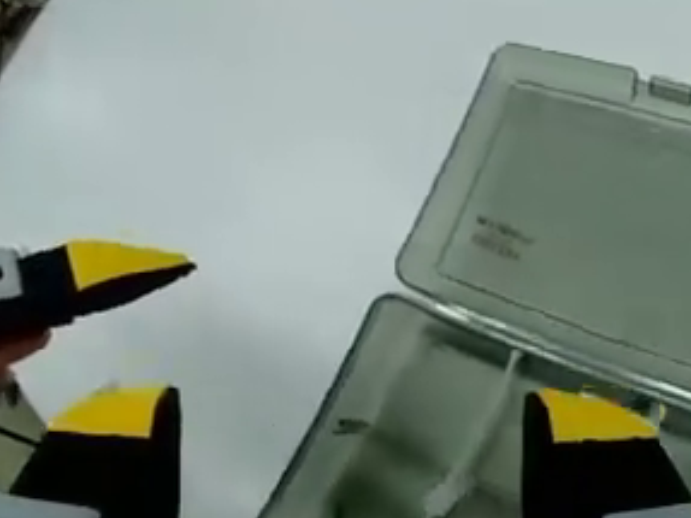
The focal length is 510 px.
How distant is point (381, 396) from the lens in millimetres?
217

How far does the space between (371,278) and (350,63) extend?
127 millimetres

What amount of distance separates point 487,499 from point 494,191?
126mm

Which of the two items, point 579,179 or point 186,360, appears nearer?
point 579,179

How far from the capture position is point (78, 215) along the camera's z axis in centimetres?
34.9

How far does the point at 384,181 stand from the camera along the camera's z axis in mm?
247

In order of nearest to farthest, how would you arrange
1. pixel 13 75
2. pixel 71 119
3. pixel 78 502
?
pixel 78 502 < pixel 71 119 < pixel 13 75

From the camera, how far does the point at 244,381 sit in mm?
249

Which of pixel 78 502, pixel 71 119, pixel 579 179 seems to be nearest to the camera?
pixel 78 502

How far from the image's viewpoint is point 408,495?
20.0cm

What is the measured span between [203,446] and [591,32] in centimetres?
29.1

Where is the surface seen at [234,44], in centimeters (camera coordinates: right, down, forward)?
(-7.8, -14.7, 32.5)

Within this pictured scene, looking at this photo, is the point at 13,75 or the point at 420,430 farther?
the point at 13,75

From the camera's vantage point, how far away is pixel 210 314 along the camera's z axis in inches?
10.61

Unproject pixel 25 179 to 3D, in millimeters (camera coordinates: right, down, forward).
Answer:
(-300, -62, 406)

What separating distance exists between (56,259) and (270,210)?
12.6 centimetres

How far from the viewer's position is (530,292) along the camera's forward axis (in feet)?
0.579

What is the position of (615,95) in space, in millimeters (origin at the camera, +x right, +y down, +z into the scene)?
(111, -63, 180)

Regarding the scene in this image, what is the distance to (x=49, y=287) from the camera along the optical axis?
0.164 meters

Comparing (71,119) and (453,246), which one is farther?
(71,119)

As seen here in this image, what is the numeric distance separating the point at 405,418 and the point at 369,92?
168mm

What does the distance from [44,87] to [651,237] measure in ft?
1.774

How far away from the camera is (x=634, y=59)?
0.669ft
